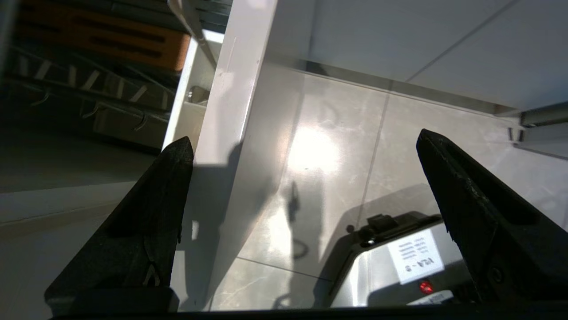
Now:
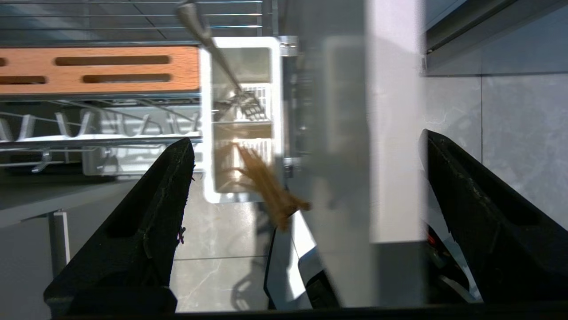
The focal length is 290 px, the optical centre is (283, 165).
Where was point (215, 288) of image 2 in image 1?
[260, 294]
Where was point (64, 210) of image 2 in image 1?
hidden
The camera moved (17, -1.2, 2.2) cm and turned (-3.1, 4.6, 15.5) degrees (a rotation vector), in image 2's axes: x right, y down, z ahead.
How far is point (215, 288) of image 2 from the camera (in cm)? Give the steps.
Same point in image 1: (260, 294)
Lens distortion: small
Corrected for the turn = (260, 294) rotated by (3.1, -4.6, -15.5) degrees = (270, 281)
Parallax in x = 270 - 215 = 55 px
Pixels from centre = 270 - 283 = -13 px
Depth = (focal length × move right - pixels from centre × move ahead) / parallax = (290 × 17 - (-13) × 2.2) / 55 = (4930 - (-28.6)) / 55 = 4958.6 / 55 = 90.2 cm
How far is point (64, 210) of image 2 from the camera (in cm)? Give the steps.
Same point in image 1: hidden, so can't triangulate
Depth ≈ 46.2 cm
